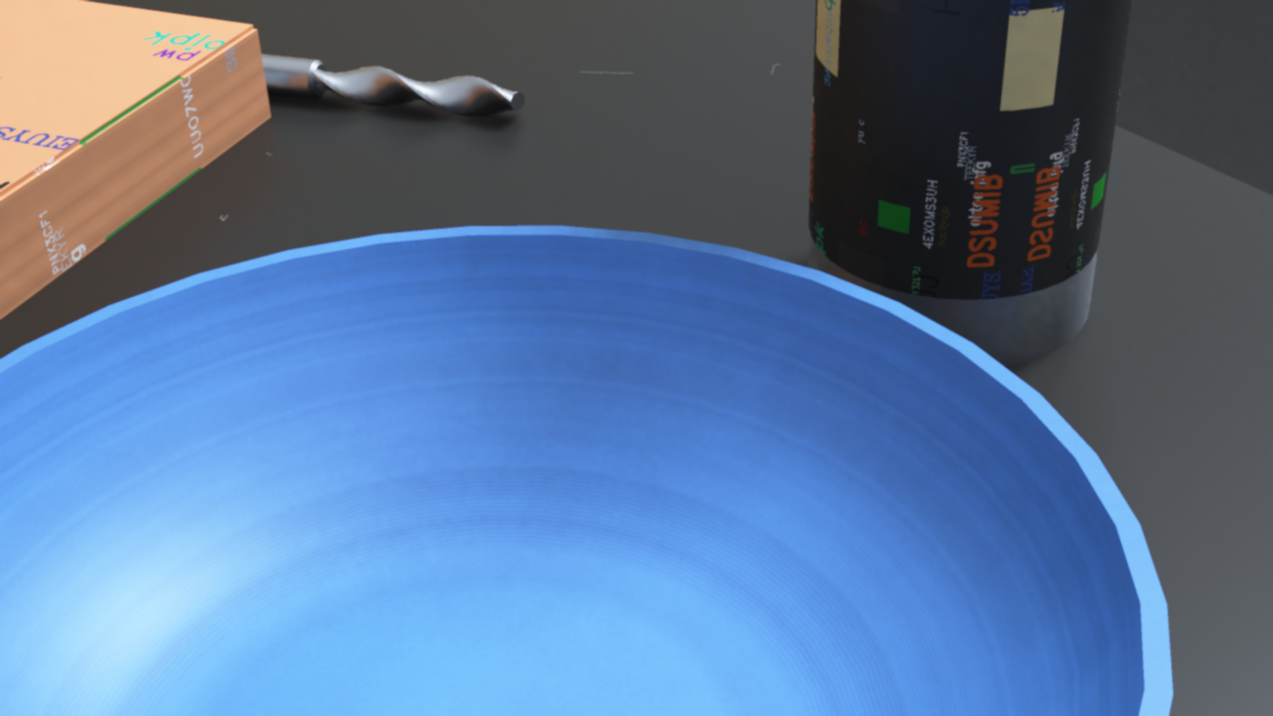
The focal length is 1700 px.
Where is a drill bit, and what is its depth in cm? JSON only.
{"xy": [386, 87], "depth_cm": 40.8}
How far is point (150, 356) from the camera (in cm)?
26.1
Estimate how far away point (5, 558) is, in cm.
23.8
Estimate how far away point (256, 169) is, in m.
0.39
